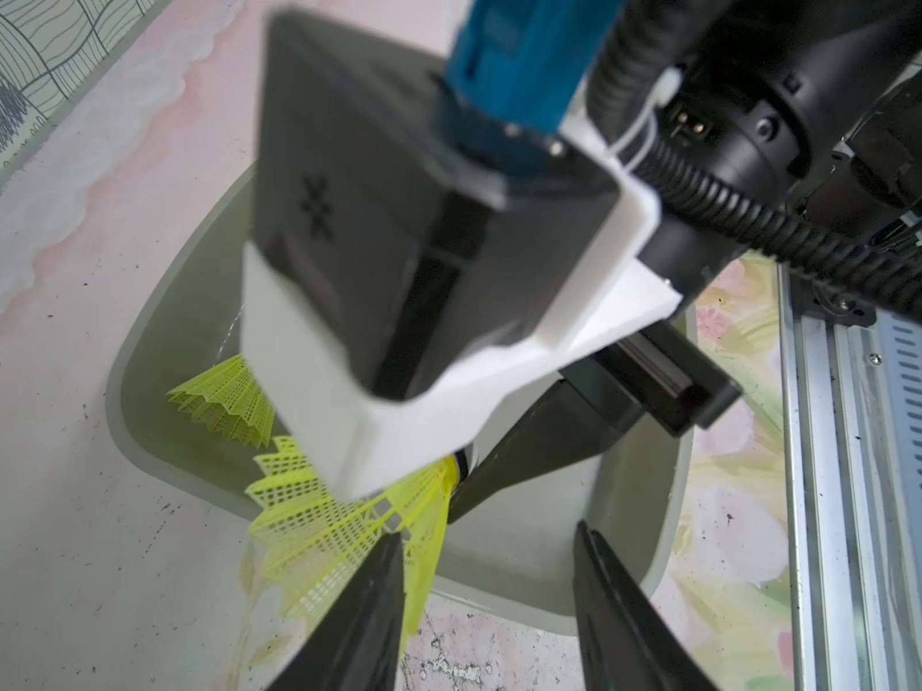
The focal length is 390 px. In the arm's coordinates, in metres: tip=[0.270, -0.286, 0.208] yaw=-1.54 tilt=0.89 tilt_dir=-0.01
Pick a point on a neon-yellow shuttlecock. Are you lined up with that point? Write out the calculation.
Neon-yellow shuttlecock: pixel (222, 399)
Where the gripper would land if lowered straight down: (476, 533)
Offset right in the image ≈ -0.157 m
Offset up in the image ≈ 0.073 m
Image right, in the arm's axes = (cos(yaw), sin(yaw)) = (cos(-1.54), sin(-1.54)) = (0.031, -1.000)
Image up, in the arm's axes = (-sin(yaw), cos(yaw)) = (1.000, 0.031)
Move = offset right × image right + offset up × image up = -0.157 × (0.031, -1.000) + 0.073 × (1.000, 0.031) = (0.068, 0.159) m
Goal = tip + move = (0.270, -0.286) + (0.068, 0.159) = (0.338, -0.127) m
Distance to move = √(0.068² + 0.159²) = 0.173 m
Lined up (within 0.02 m)? 0.173 ≥ 0.02, so no
